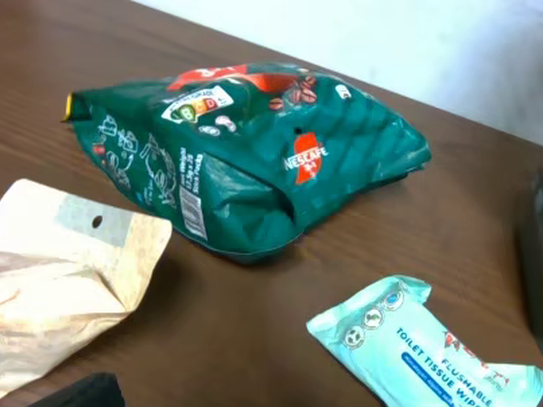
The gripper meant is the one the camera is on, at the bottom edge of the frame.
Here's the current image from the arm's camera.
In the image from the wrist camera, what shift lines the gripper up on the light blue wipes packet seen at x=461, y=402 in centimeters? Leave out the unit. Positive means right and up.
(+6.6, -9.6)

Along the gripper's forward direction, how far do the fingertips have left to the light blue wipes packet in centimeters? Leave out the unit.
9.2

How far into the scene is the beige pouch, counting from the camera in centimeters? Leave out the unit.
19.2

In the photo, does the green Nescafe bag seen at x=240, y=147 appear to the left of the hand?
yes

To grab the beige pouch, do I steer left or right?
left

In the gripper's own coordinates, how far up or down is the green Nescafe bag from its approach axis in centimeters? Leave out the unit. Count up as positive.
+0.5

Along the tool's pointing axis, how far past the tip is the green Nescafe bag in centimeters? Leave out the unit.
20.4

